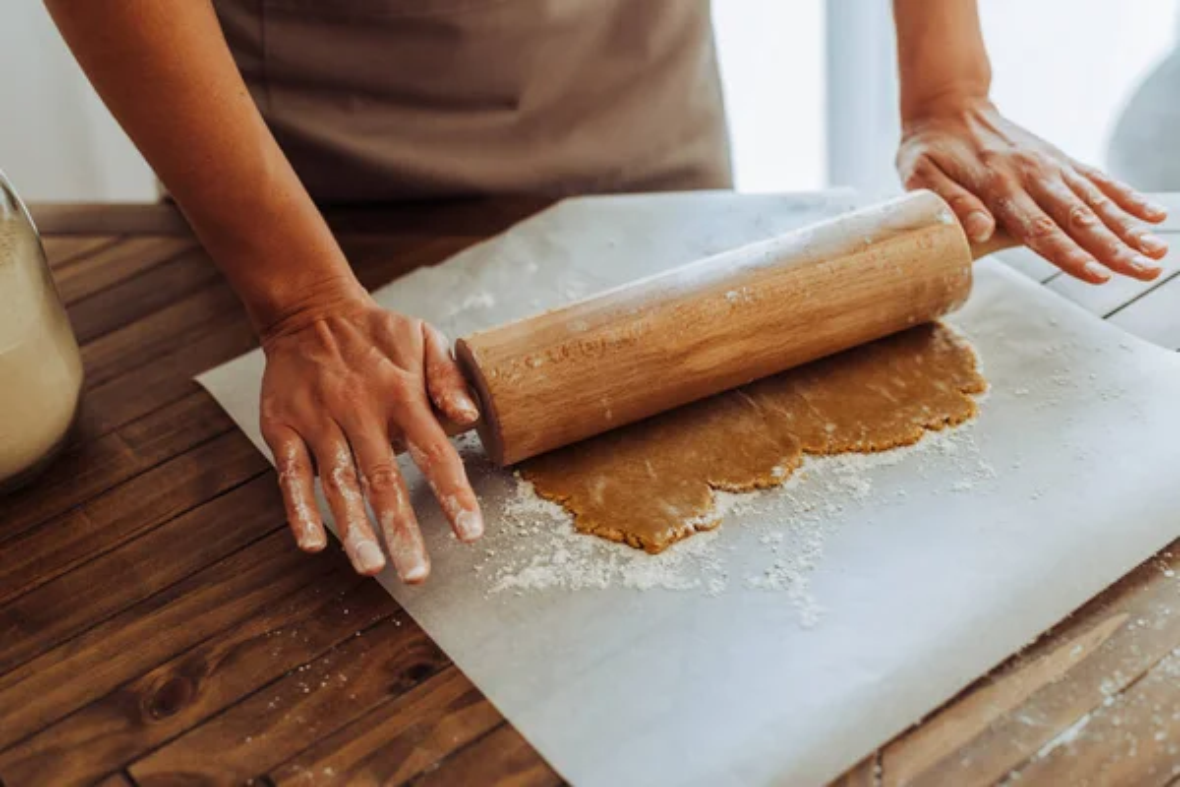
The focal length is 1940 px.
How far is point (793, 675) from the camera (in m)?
0.90
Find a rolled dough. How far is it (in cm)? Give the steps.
Position in the image: (758, 437)
Edges: (553, 500), (974, 363)
Size in the image = sqrt((974 - 553)**2 + (500 - 363)**2) = 443 px
Actual size ~ 23.7 cm
Distance = focal length * actual size / size in the image = 1940 * 23.7 / 443 = 103.8 cm
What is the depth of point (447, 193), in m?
1.28
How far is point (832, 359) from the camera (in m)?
1.09
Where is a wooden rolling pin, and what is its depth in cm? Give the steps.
Position in the image: (716, 325)
Edges: (480, 400), (1000, 242)
Size in the image = sqrt((1000 - 480)**2 + (400 - 242)**2) = 543 px
Actual size ~ 29.2 cm
Distance = focal length * actual size / size in the image = 1940 * 29.2 / 543 = 104.3 cm
